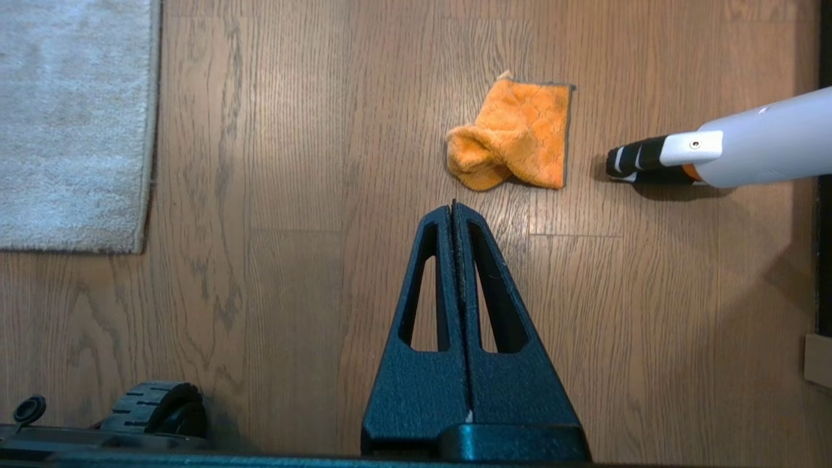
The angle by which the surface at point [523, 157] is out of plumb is 51 degrees.
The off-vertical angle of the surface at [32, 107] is 90 degrees.
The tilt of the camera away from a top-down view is 2 degrees.
